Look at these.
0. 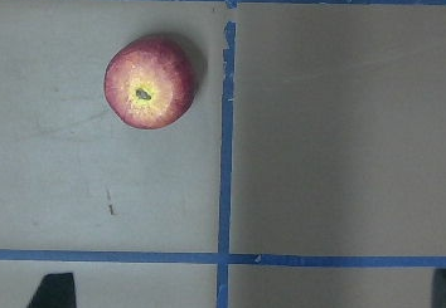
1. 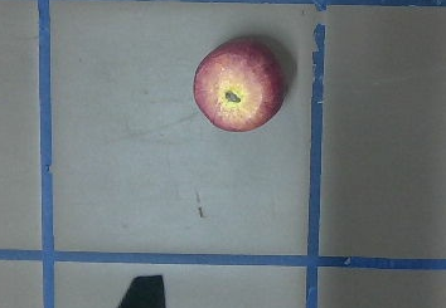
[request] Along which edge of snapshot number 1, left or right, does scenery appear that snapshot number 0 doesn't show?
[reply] left
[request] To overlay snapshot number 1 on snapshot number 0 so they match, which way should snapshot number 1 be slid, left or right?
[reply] left
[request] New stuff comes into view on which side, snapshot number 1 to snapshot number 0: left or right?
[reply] right
